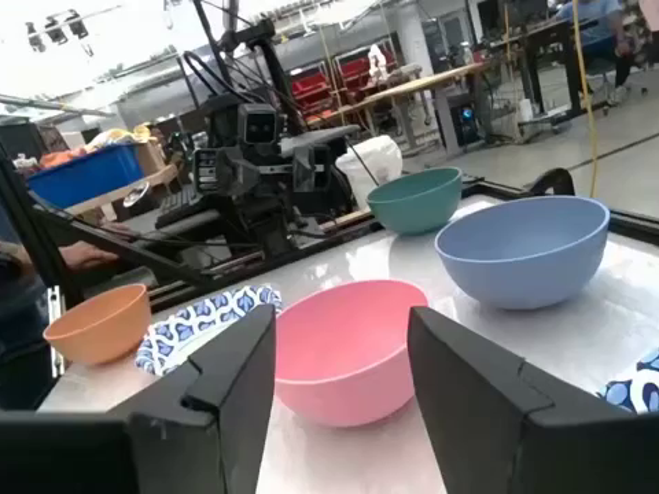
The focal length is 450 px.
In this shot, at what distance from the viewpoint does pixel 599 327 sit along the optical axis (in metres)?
0.380

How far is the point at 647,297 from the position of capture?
15.74 inches

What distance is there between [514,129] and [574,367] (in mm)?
4205

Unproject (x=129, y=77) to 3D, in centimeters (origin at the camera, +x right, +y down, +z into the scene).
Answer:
(-172.8, -146.7, 374.1)

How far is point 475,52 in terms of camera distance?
4.245m

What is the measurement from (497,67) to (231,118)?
4256mm

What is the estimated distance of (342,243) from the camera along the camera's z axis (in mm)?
761

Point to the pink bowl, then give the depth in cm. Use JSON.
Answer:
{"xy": [346, 345], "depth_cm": 41.3}

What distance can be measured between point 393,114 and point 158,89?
2.179 meters

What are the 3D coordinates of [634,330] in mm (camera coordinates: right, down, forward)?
(238, 65, 366)

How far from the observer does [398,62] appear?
4.311m

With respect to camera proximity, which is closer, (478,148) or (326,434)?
(326,434)

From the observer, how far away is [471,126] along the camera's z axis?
4.359 metres

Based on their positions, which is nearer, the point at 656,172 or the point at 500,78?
the point at 656,172

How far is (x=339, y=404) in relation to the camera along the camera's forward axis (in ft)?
0.999

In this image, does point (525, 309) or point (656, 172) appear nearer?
point (525, 309)

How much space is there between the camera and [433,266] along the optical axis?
22.64 inches

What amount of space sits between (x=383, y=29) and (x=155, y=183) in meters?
3.342
